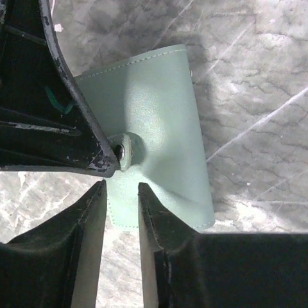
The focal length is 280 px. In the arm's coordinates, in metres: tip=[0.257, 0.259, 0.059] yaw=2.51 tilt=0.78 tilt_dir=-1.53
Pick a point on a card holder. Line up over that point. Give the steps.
Card holder: pixel (163, 96)
Where the gripper would land: (145, 172)
Error right in the picture ≈ 0.009 m
Error up in the picture ≈ 0.046 m
Picture right, in the arm's axes = (cos(yaw), sin(yaw)) = (cos(2.51), sin(2.51)) = (-0.807, 0.590)
Picture up, in the arm's axes = (-sin(yaw), cos(yaw)) = (-0.590, -0.807)
Move = error right · picture right + error up · picture up = 0.009 · (-0.807, 0.590) + 0.046 · (-0.590, -0.807) = (-0.034, -0.032) m
Goal = tip + move = (0.257, 0.259) + (-0.034, -0.032) = (0.223, 0.227) m
Length of the move = √((-0.034)² + (-0.032)²) = 0.047 m
Lined up to begin with (within 0.02 m)? 0.047 ≥ 0.02, so no
